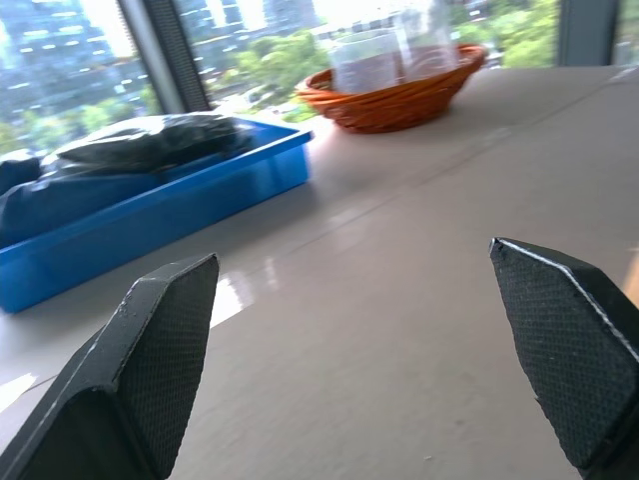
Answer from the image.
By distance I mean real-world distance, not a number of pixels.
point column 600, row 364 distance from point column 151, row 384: 7.5 cm.
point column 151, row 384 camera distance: 6.6 cm.
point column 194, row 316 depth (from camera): 8.4 cm.
